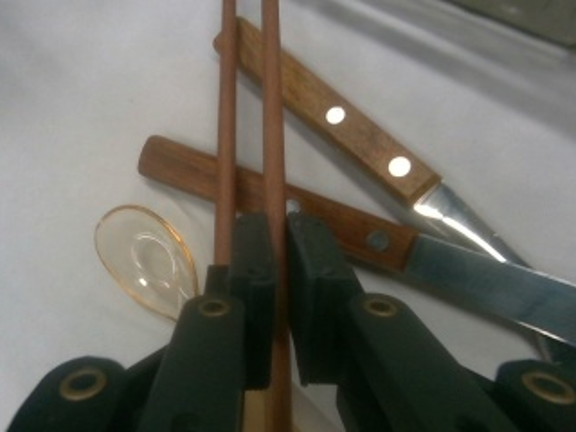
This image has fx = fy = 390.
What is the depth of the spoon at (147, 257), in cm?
14.4
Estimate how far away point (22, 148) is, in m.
0.176
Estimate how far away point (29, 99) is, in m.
0.183
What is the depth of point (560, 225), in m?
0.112
